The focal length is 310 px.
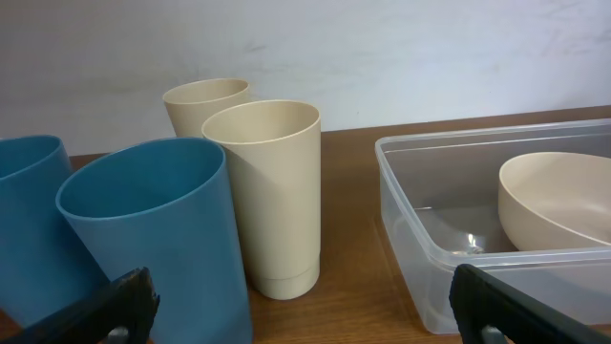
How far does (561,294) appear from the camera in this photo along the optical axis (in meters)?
0.222

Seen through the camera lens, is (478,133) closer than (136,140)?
Yes

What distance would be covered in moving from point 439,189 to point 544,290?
0.172m

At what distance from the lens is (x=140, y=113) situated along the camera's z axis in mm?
602

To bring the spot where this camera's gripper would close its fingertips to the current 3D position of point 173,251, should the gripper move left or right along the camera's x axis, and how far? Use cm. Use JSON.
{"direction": "left", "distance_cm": 7.4}

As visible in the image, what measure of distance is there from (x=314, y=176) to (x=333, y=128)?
41.6 centimetres

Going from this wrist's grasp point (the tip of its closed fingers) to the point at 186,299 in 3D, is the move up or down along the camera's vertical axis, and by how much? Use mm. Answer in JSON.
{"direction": "down", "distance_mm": 44}

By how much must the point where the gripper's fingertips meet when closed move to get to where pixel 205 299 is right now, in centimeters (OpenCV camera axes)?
(-6.4, 4.7, 10.1)

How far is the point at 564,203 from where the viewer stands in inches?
14.23

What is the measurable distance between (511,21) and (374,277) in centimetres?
56.1

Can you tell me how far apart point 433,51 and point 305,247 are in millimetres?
497

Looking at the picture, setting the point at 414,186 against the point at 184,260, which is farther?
the point at 414,186

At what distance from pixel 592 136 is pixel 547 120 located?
317 millimetres

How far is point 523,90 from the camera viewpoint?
63.3 centimetres

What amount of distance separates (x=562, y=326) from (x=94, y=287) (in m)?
0.311

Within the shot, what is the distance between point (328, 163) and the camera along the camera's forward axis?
0.517m

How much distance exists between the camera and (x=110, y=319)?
0.074 metres

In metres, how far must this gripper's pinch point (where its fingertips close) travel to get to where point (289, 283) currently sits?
0.201

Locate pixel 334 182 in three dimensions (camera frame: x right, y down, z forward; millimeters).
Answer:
(41, 15, 462)

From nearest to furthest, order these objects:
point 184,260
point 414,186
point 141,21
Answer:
point 184,260 → point 414,186 → point 141,21

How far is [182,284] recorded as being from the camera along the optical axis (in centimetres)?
18.3

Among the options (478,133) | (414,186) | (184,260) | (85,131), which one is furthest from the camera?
(85,131)

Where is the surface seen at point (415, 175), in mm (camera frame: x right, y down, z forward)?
(129, 3, 367)

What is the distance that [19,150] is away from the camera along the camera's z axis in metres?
0.254

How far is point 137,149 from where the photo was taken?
0.755 feet

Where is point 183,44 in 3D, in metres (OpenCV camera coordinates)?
(-0.221, -0.230, 0.553)

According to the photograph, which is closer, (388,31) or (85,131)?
(388,31)
